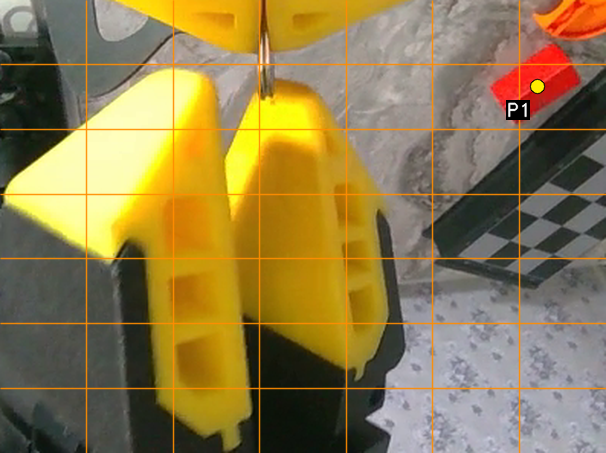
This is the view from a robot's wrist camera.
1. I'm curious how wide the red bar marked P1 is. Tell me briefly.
Maybe 4.0 cm.
